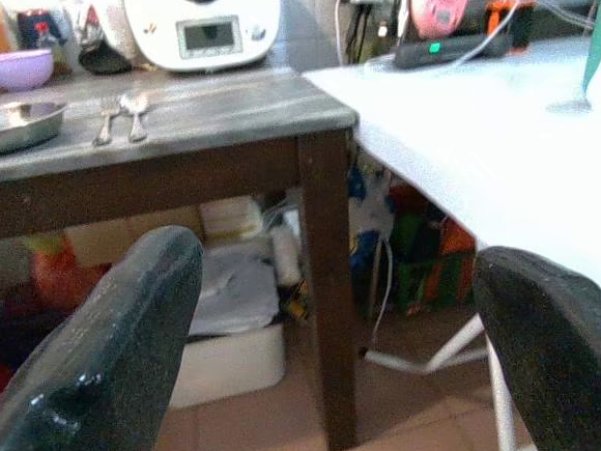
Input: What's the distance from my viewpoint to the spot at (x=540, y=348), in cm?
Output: 7.5 centimeters
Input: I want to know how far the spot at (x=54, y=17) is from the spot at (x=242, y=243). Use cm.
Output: 67.2 centimeters
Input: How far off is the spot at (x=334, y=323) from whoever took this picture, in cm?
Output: 70.4 centimeters
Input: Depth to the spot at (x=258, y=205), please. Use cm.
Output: 118.7 centimeters
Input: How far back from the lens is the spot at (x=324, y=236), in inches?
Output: 23.9 inches
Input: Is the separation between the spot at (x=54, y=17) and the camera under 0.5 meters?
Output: No
